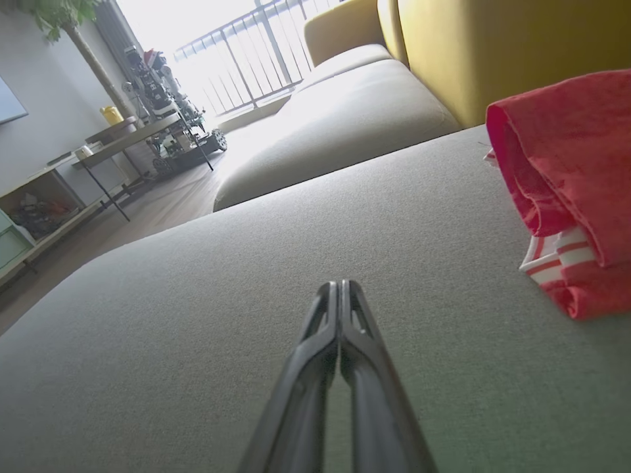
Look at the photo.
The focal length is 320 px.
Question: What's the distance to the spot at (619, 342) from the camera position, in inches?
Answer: From the lens, the spot at (619, 342) is about 5.6 in away.

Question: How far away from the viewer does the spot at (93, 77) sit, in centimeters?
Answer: From where the picture was taken, the spot at (93, 77) is about 330.5 cm away.

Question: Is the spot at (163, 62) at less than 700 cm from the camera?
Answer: Yes.

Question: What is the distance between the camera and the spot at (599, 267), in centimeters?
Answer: From where the picture was taken, the spot at (599, 267) is about 16.1 cm away.

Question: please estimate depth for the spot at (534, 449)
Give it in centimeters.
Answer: The distance between the lens and the spot at (534, 449) is 12.5 cm.

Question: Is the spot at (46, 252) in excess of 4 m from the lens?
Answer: No.

